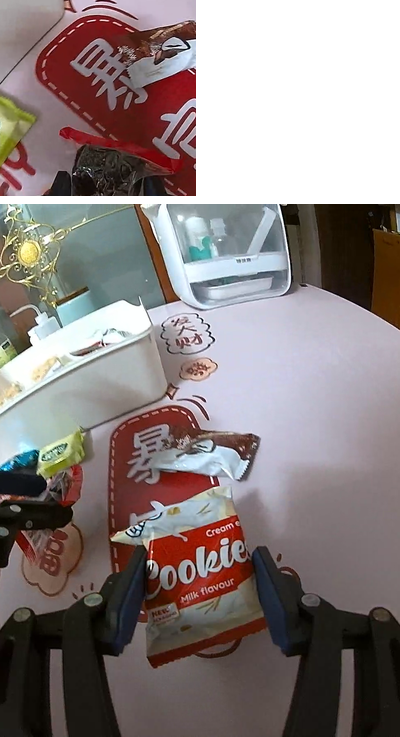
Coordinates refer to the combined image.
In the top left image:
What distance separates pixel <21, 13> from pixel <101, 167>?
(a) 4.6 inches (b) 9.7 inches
a
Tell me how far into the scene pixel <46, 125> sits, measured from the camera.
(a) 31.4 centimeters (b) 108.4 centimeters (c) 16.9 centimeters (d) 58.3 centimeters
c
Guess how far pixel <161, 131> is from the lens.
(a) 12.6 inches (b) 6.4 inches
b
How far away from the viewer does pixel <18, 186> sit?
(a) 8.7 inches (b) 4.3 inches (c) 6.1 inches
c
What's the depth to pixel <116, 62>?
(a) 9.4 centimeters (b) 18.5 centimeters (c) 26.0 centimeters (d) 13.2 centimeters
b
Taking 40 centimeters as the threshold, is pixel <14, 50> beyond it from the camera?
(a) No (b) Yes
a
